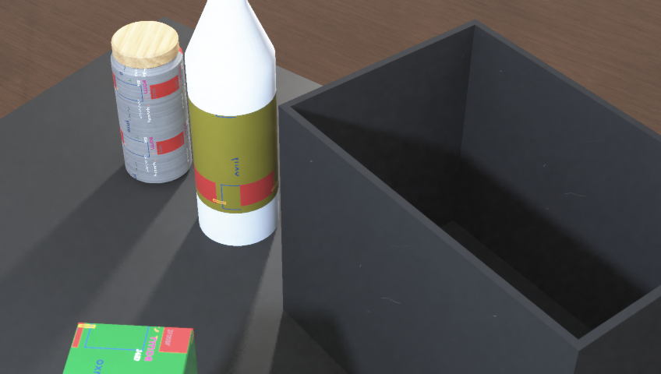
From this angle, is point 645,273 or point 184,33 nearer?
point 645,273

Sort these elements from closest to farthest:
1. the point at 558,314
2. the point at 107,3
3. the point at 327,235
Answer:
1. the point at 327,235
2. the point at 558,314
3. the point at 107,3

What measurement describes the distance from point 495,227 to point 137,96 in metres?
0.346

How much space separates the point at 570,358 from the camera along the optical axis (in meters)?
0.666

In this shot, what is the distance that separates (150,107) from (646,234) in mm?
457

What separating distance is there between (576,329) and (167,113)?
418 mm

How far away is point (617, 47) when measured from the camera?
2.679 meters

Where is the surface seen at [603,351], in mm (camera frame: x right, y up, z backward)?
(165, -100, -682)

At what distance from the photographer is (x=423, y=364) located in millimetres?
815

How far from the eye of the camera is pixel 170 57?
101.8 centimetres

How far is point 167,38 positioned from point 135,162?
0.133 metres

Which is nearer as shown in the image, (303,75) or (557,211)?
(557,211)

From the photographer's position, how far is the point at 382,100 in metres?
0.900

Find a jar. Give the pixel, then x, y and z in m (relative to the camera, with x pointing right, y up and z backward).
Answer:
[151, 101], at (-0.164, 0.078, -1.032)

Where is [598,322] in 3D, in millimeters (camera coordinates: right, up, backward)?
(226, -115, -949)

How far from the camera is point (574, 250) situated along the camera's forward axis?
93.6 cm

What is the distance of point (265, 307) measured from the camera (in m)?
0.981

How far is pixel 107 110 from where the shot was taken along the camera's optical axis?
1194 mm
